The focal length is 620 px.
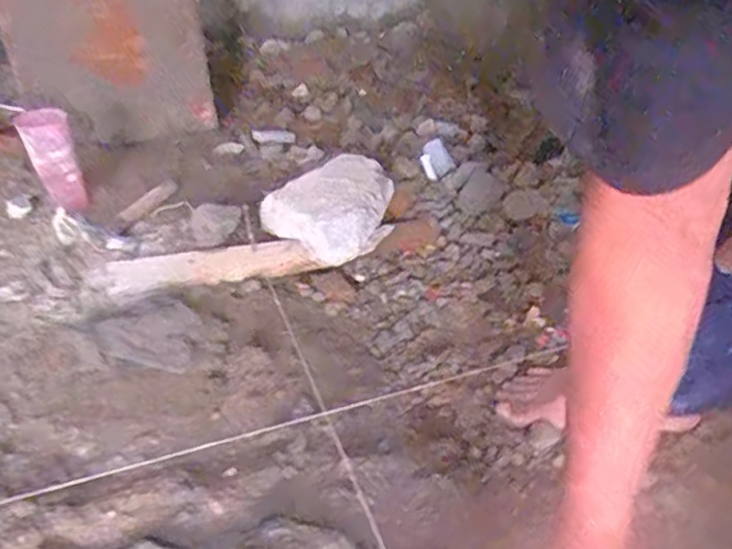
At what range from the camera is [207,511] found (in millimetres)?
596

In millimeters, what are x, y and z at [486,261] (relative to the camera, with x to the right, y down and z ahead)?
(200, -22, 1034)

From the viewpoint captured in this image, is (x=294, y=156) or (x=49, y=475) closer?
(x=49, y=475)

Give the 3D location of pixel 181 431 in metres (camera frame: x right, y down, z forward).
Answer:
(-0.209, 0.178, 0.708)

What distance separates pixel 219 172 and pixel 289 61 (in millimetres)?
877

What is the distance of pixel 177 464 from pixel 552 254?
685 mm

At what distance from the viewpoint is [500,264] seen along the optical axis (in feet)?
3.367

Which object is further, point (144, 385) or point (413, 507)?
point (144, 385)

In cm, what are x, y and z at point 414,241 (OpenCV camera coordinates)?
(8.4, -5.7, 107.1)

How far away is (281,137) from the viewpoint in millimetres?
1588

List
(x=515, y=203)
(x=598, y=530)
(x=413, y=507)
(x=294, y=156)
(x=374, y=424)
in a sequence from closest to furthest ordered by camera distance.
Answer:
(x=598, y=530)
(x=413, y=507)
(x=374, y=424)
(x=515, y=203)
(x=294, y=156)

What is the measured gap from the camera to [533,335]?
86.9 cm

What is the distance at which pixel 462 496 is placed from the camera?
2.072ft

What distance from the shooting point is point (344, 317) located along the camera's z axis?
2.968ft

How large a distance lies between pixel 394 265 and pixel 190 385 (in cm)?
39.9

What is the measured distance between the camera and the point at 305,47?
7.129ft

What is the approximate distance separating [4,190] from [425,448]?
0.987 m

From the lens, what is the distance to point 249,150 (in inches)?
58.22

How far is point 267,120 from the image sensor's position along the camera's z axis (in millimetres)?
1961

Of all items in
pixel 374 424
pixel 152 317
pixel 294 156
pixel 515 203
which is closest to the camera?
pixel 374 424

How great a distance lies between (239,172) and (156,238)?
1.500ft

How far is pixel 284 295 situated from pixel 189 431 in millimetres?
273

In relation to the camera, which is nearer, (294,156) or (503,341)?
(503,341)
